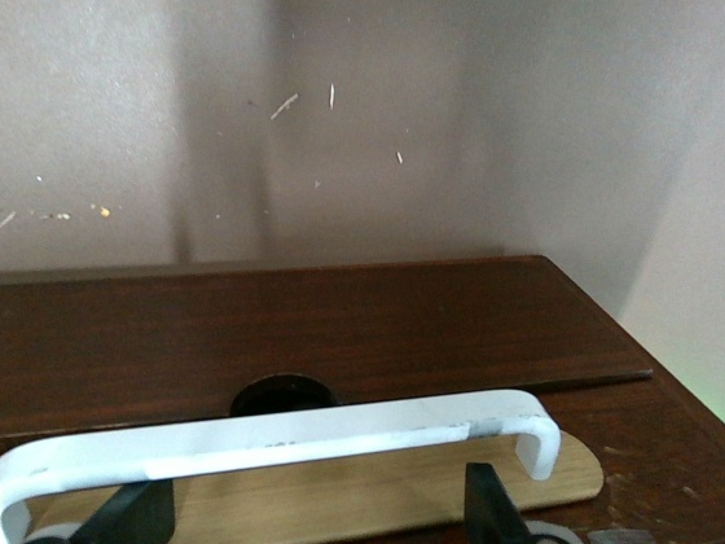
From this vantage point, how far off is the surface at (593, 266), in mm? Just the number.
332
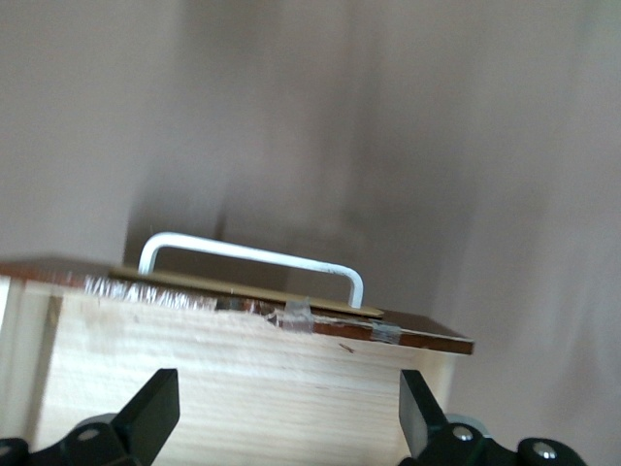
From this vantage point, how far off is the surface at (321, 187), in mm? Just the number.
425
